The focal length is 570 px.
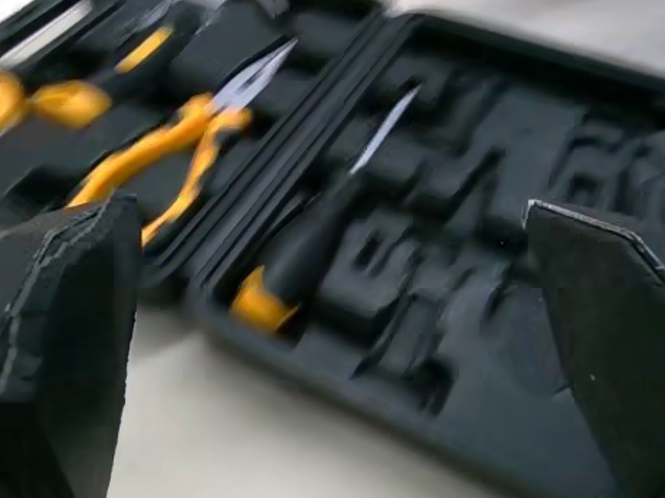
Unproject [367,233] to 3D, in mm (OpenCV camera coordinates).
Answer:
(14, -6, 233)

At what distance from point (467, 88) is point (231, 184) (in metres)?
0.143

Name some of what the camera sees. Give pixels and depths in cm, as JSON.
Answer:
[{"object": "screwdriver", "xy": [313, 238], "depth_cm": 23.0}]

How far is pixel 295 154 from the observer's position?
245 mm

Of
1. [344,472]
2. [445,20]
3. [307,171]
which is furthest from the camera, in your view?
[445,20]

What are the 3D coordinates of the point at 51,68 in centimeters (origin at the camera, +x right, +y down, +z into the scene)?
(-14.8, -9.5, 29.0)

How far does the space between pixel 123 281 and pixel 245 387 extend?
0.141 metres

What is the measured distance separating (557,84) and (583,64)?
15 millimetres

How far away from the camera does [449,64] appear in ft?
1.026

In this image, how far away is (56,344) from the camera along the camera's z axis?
0.059 m

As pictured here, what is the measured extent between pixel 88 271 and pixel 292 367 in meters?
0.130

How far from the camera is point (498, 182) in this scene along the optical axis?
0.827 ft

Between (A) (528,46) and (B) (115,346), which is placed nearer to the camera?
(B) (115,346)

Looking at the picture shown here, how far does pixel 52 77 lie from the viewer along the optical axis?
289 mm

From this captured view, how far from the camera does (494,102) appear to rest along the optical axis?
291 millimetres

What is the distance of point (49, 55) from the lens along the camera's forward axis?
28.8 centimetres

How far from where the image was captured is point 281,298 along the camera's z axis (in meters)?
0.209

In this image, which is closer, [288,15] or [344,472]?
[344,472]
